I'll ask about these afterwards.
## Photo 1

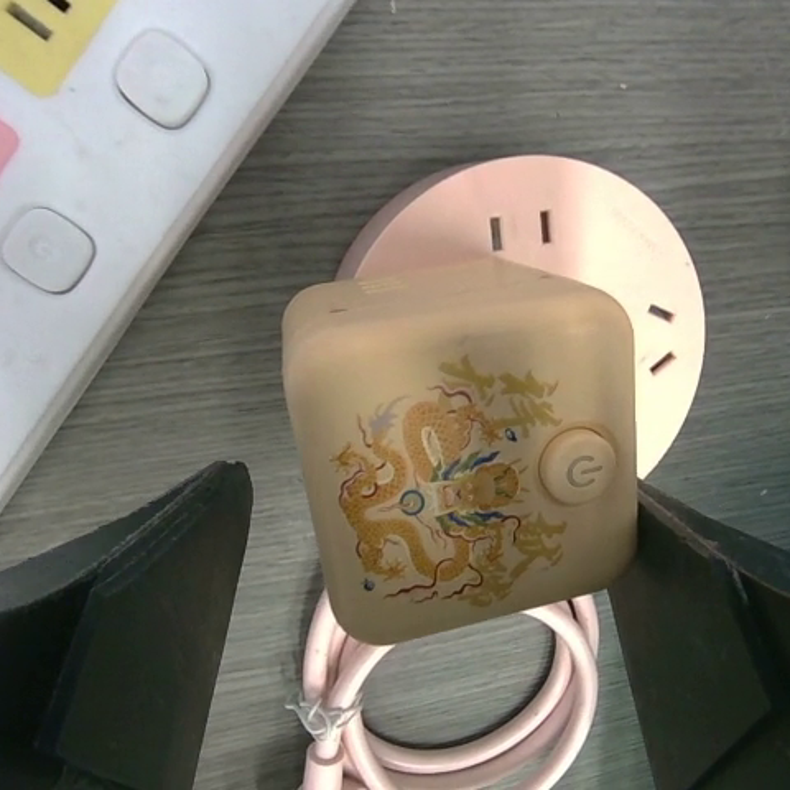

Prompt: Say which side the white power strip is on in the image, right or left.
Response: left

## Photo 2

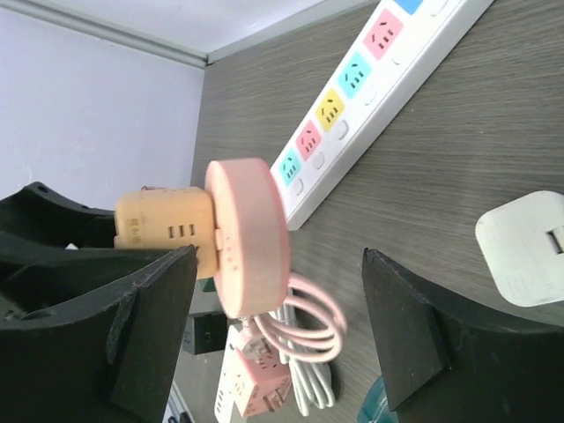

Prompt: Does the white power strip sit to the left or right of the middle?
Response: right

